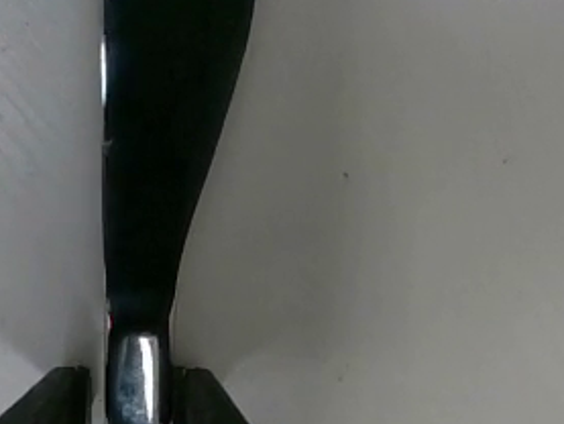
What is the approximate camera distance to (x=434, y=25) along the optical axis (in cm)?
12.3

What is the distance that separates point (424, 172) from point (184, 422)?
57 millimetres

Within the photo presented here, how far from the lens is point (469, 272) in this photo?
14.2cm

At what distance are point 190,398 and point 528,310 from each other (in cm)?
6.2

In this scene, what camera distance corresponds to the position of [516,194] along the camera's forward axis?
0.448 ft

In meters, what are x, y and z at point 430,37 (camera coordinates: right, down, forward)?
(0.021, -0.025, 0.123)

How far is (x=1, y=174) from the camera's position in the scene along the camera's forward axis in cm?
12.6

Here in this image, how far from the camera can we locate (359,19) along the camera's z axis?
0.399 ft

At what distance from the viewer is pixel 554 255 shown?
0.466ft

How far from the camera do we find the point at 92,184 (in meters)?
0.128

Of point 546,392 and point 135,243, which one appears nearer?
point 135,243

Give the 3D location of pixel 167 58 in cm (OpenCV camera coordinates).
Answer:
(-1.7, -2.2, 11.6)

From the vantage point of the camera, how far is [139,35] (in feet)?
0.375

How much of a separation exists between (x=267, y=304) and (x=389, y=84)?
4.3 cm

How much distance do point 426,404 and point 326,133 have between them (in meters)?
0.058

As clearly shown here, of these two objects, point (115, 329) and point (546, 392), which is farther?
point (546, 392)

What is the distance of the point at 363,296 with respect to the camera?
0.142 meters

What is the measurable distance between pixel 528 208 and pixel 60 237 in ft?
0.253

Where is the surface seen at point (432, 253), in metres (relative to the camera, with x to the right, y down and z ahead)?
(0.025, 0.007, 0.140)

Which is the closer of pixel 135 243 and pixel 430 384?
pixel 135 243
